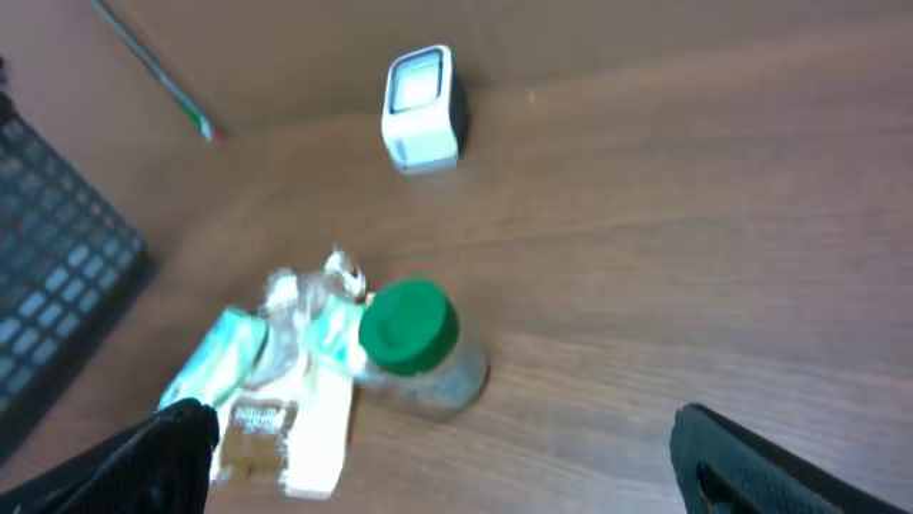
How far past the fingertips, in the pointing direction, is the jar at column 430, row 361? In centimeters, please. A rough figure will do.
About 17 cm.
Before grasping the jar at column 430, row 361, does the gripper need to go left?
Yes.
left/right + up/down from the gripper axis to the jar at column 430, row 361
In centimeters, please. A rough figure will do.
Left 2 cm / down 11 cm.
